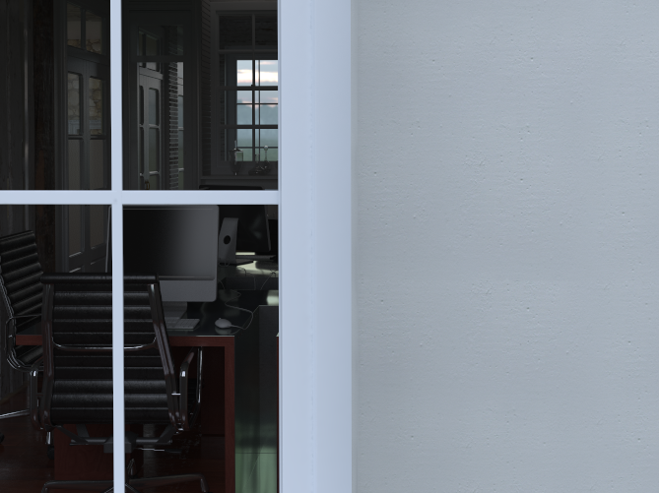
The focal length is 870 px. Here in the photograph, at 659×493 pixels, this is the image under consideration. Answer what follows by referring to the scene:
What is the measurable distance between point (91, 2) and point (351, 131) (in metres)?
5.65

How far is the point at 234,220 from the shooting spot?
5446 millimetres

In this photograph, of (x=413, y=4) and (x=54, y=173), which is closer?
(x=413, y=4)

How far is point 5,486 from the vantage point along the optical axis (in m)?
3.95

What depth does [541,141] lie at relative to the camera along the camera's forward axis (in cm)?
149

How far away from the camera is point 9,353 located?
432cm

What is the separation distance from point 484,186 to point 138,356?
6.95 ft

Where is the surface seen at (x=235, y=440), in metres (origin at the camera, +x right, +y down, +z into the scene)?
(-0.37, 0.76, 3.53)

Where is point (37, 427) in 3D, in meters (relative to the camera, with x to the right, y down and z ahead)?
(-1.09, 0.67, 3.39)

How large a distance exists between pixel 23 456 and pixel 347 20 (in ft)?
11.7

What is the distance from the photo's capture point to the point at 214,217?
12.5 feet

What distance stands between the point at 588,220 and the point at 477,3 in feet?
1.39

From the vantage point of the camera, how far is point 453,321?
5.04 ft

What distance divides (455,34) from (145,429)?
3645mm

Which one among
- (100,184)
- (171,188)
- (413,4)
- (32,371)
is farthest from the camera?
(171,188)

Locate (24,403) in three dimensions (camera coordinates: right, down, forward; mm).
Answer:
(-1732, 885, 5136)

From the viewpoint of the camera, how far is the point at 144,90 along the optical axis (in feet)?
25.6

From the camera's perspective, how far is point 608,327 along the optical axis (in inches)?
59.8

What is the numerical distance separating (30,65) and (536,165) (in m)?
4.56

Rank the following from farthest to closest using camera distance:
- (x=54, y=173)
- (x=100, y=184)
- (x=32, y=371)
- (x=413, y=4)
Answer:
(x=100, y=184) → (x=54, y=173) → (x=32, y=371) → (x=413, y=4)

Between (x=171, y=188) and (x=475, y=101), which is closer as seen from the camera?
(x=475, y=101)

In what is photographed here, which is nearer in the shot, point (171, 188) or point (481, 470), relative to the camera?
point (481, 470)

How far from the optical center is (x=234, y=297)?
4293 mm
